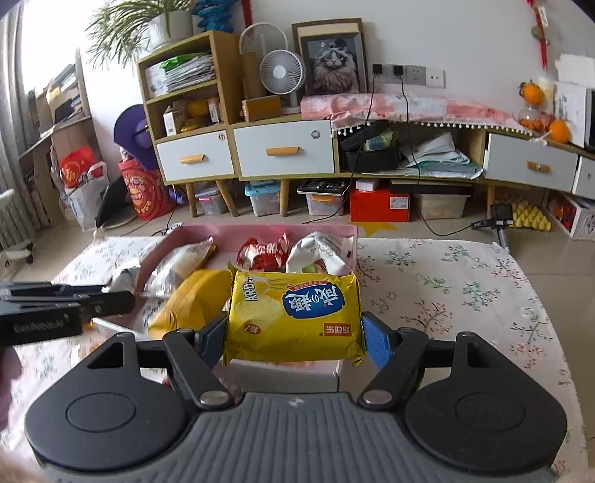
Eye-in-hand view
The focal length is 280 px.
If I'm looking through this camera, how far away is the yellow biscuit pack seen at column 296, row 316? Looks like 12.1 centimetres.
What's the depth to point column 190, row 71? About 81.9 centimetres from the camera.
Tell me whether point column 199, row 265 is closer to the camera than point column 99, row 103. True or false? True.
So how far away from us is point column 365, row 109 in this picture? About 82.3 centimetres.
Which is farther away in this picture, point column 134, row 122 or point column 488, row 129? That would be point column 134, row 122.
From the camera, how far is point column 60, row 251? Looks like 127.2 centimetres.
